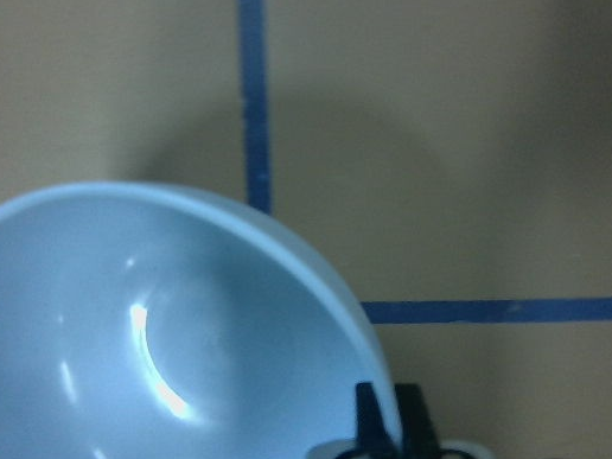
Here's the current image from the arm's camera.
distance camera the surface at (x=536, y=365) Answer: Around 22.2cm.
distance camera the surface at (x=37, y=274) Answer: Around 17.2cm.
distance camera the surface at (x=547, y=178) Answer: Around 20.0cm.
distance camera the surface at (x=482, y=313) Answer: Around 21.8cm.
distance camera the surface at (x=319, y=284) Answer: Around 17.1cm.
distance camera the surface at (x=104, y=178) Answer: Around 22.3cm.
Tell me how far into the scene the surface at (x=603, y=190) sits, measured from the camera. Answer: It's roughly 19.9cm from the lens.
